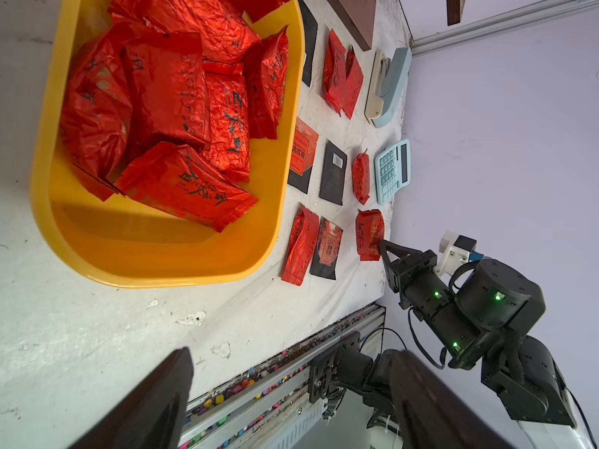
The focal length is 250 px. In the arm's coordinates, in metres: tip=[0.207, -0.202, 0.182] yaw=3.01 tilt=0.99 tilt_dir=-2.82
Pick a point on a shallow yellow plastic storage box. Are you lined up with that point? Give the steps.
Shallow yellow plastic storage box: at (127, 245)
Where the gripper would land, going straight down: (119, 280)
Offset right in the picture ≈ 0.004 m
Offset up in the picture ≈ 0.026 m
Picture right, in the arm's axes = (cos(yaw), sin(yaw)) = (cos(3.01), sin(3.01)) = (-0.991, 0.131)
Picture up, in the arm's axes = (-sin(yaw), cos(yaw)) = (-0.131, -0.991)
Move = offset right × picture right + offset up × picture up = 0.004 × (-0.991, 0.131) + 0.026 × (-0.131, -0.991) = (-0.007, -0.025) m
New position = tip + move = (0.207, -0.202) + (-0.007, -0.025) = (0.200, -0.227) m
Distance to move = √((-0.007)² + (-0.025)²) = 0.026 m
Lined up (within 0.02 m)? 0.026 ≥ 0.02, so no
